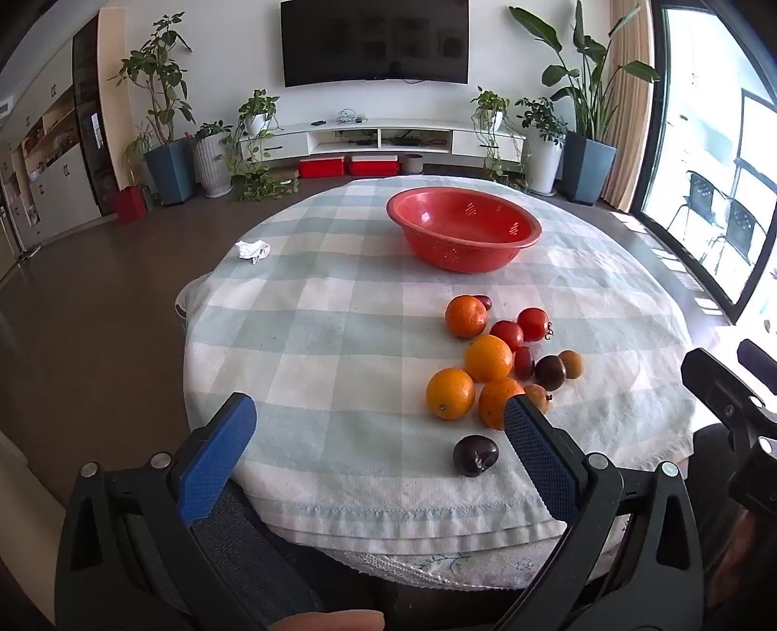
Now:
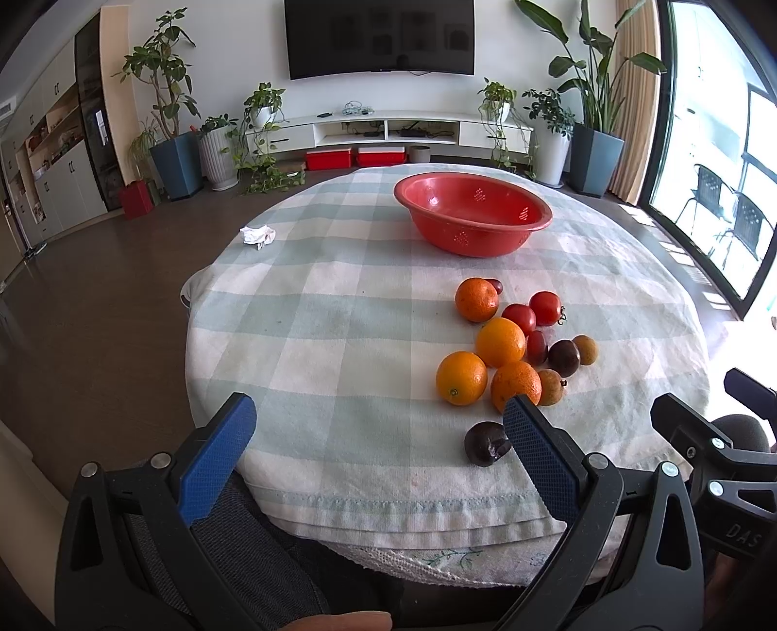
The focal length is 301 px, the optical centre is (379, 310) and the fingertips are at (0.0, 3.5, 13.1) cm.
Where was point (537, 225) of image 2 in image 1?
[526, 242]
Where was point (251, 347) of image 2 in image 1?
[248, 362]
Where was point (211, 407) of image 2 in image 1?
[209, 415]
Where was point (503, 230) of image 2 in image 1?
[492, 248]
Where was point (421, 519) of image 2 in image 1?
[413, 526]
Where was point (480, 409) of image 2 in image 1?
[468, 423]
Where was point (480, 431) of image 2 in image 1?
[468, 444]
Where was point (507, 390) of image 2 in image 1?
[494, 405]
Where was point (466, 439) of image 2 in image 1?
[455, 451]
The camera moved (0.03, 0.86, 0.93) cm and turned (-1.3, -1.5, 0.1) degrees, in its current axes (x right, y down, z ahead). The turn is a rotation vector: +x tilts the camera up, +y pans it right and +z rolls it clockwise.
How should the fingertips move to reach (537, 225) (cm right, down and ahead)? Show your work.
Same point in image 1: (526, 242)
Lens distortion: too large to triangulate
Depth by eye: about 27.7 cm
Right of the camera: about 16.7 cm
Down from the camera: about -9.0 cm
From the fingertips = (right, down, depth) - fingertips = (16.7, -9.0, 27.7) - (0.0, 3.5, 13.1) = (16.7, -12.5, 14.6) cm
Between the fingers? no
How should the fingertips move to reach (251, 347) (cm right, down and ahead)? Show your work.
Same point in image 1: (248, 362)
Lens distortion: small
Corrected for the turn = (248, 362) rotated by (1.3, 1.5, -0.1) degrees = (258, 355)
Shift in y = 355 - 347 = 8 px, too small to triangulate
Depth by eye: about 24.4 cm
Right of the camera: about -11.1 cm
Down from the camera: about 3.2 cm
From the fingertips = (right, down, depth) - fingertips = (-11.1, 3.2, 24.4) - (0.0, 3.5, 13.1) = (-11.1, -0.3, 11.3) cm
Between the fingers? no
